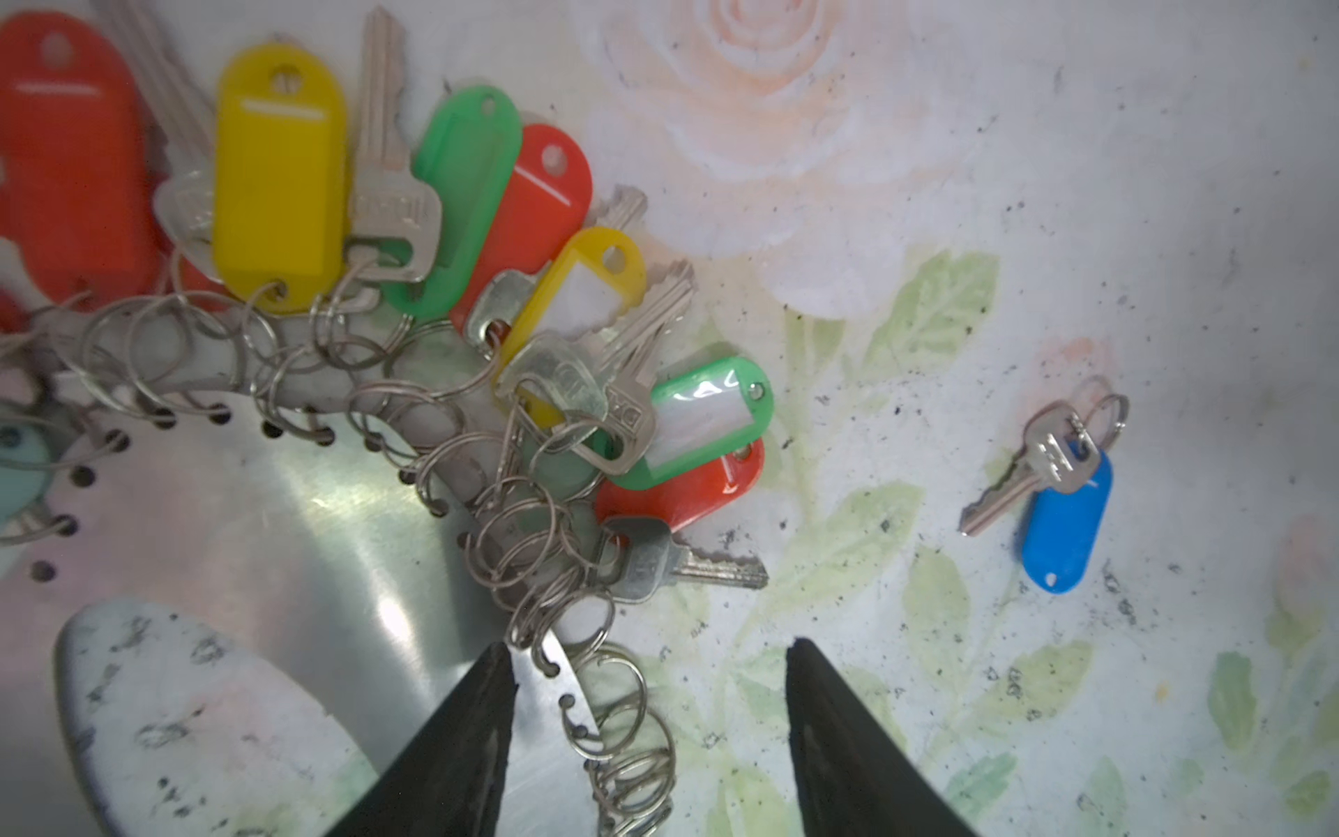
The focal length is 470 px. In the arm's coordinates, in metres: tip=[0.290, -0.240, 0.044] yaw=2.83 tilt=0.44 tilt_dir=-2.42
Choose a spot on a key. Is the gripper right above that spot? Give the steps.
Key: pixel (644, 556)
Spot straight below the gripper: (619, 596)
Gap right in the picture ≈ 0.006 m
Gap up in the picture ≈ 0.011 m
Picture right, in the arm's axes = (cos(yaw), sin(yaw)) = (cos(2.83), sin(2.83)) = (-0.952, 0.307)
Picture up, in the arm's axes = (-sin(yaw), cos(yaw)) = (-0.307, -0.952)
Move = gap right * picture right + gap up * picture up = 0.006 * (-0.952, 0.307) + 0.011 * (-0.307, -0.952) = (-0.009, -0.009) m
New position = tip + move = (0.290, -0.240) + (-0.009, -0.009) = (0.281, -0.249) m
Length of the move = sqrt((-0.009)^2 + (-0.009)^2) = 0.013 m
Lined up (within 0.02 m)? 0.013 < 0.02, so yes
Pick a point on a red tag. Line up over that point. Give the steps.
Red tag: pixel (685, 498)
Spot straight below the gripper: (619, 596)
Gap right in the picture ≈ 0.017 m
Gap up in the picture ≈ 0.024 m
Picture right, in the arm's axes = (cos(yaw), sin(yaw)) = (cos(2.83), sin(2.83)) = (-0.952, 0.307)
Picture up, in the arm's axes = (-sin(yaw), cos(yaw)) = (-0.307, -0.952)
Move = gap right * picture right + gap up * picture up = 0.017 * (-0.952, 0.307) + 0.024 * (-0.307, -0.952) = (-0.024, -0.018) m
New position = tip + move = (0.290, -0.240) + (-0.024, -0.018) = (0.266, -0.258) m
Length of the move = sqrt((-0.024)^2 + (-0.018)^2) = 0.030 m
Lined up before the move (within 0.02 m)? 0.030 >= 0.02, so no
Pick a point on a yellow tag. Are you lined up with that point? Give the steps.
Yellow tag: pixel (281, 176)
Spot straight below the gripper: (619, 596)
Gap right in the picture ≈ -0.068 m
Gap up in the picture ≈ 0.093 m
Picture right, in the arm's axes = (cos(yaw), sin(yaw)) = (cos(2.83), sin(2.83)) = (-0.952, 0.307)
Picture up, in the arm's axes = (-sin(yaw), cos(yaw)) = (-0.307, -0.952)
Move = gap right * picture right + gap up * picture up = -0.068 * (-0.952, 0.307) + 0.093 * (-0.307, -0.952) = (0.036, -0.109) m
New position = tip + move = (0.290, -0.240) + (0.036, -0.109) = (0.326, -0.349) m
Length of the move = sqrt(0.036^2 + (-0.109)^2) = 0.115 m
Lined up (within 0.02 m)? 0.115 >= 0.02, so no
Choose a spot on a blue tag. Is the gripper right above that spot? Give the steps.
Blue tag: pixel (1067, 515)
Spot straight below the gripper: (619, 596)
Gap right in the picture ≈ 0.148 m
Gap up in the picture ≈ 0.011 m
Picture right, in the arm's axes = (cos(yaw), sin(yaw)) = (cos(2.83), sin(2.83)) = (-0.952, 0.307)
Picture up, in the arm's axes = (-sin(yaw), cos(yaw)) = (-0.307, -0.952)
Move = gap right * picture right + gap up * picture up = 0.148 * (-0.952, 0.307) + 0.011 * (-0.307, -0.952) = (-0.144, 0.035) m
New position = tip + move = (0.290, -0.240) + (-0.144, 0.035) = (0.146, -0.205) m
Length of the move = sqrt((-0.144)^2 + 0.035^2) = 0.148 m
Lined up (within 0.02 m)? 0.148 >= 0.02, so no
